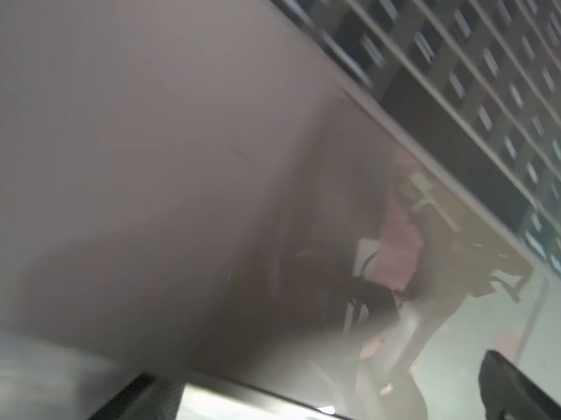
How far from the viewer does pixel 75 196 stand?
0.284 ft

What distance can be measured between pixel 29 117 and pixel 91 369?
0.07 metres

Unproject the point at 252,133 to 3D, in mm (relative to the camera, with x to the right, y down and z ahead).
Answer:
(-8, -22, 94)

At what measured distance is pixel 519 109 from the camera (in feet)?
0.40

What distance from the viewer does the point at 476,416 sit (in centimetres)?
14.5

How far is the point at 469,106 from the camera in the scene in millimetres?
113

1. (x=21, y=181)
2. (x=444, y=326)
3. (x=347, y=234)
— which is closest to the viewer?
(x=21, y=181)

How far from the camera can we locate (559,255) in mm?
144

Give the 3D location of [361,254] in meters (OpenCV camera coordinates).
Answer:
(0.031, 0.016, 0.112)

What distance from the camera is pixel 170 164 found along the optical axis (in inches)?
3.53

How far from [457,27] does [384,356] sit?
0.417ft

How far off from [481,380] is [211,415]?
0.09 m

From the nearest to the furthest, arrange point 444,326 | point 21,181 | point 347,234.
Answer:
point 21,181 → point 347,234 → point 444,326

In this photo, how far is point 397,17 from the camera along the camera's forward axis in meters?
0.10

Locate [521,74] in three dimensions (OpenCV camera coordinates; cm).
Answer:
(10.9, -5.8, 12.0)

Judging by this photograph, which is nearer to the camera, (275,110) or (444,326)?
(275,110)

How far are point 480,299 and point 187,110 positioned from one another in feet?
0.48

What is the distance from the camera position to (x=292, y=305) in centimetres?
10.6

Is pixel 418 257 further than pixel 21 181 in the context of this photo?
Yes

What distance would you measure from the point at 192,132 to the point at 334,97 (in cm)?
4.6

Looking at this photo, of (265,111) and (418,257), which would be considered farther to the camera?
(418,257)

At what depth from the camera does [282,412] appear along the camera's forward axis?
0.370ft

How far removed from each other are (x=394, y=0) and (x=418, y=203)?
0.07 metres
